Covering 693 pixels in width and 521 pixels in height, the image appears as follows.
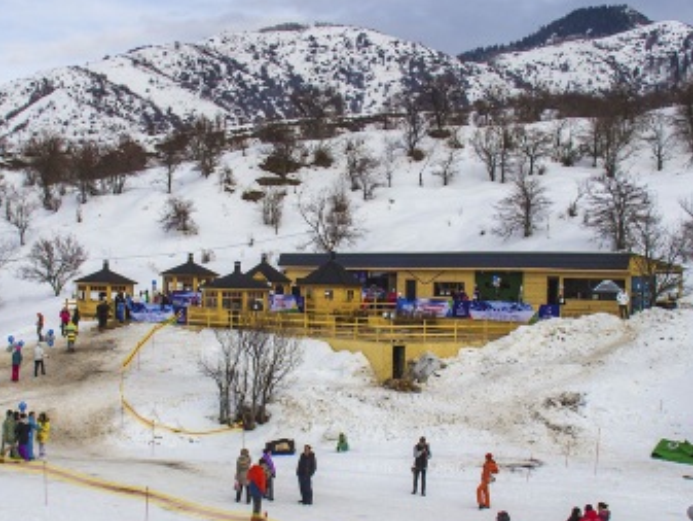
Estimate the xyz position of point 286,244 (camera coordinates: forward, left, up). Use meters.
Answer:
(66.06, 4.40, 1.16)

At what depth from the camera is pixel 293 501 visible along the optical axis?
67.0 ft

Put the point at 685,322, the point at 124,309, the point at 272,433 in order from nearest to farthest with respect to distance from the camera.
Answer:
the point at 272,433
the point at 685,322
the point at 124,309

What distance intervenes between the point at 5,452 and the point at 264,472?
8.90 meters

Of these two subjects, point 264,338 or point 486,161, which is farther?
point 486,161

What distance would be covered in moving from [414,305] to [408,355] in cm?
428

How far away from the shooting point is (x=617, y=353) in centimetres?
3300

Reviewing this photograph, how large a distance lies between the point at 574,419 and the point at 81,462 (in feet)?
49.9

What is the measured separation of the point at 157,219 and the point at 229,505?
176ft

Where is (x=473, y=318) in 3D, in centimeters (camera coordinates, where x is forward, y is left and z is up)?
(3848, -537, -247)

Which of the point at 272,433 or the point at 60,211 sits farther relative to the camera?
the point at 60,211

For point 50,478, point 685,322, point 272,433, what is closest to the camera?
point 50,478

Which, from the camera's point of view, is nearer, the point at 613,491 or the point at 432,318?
the point at 613,491

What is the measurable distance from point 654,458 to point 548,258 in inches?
671

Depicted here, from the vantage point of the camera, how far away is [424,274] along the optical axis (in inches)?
1764

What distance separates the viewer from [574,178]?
240ft

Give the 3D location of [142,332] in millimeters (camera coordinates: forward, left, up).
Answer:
(38685, 8873, -3131)

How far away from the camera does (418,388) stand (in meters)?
32.5

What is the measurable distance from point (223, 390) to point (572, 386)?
11.8m

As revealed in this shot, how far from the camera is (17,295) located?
185 feet

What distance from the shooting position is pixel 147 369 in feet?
112

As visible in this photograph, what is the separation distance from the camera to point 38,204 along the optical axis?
77.1m

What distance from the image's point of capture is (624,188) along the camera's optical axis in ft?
196
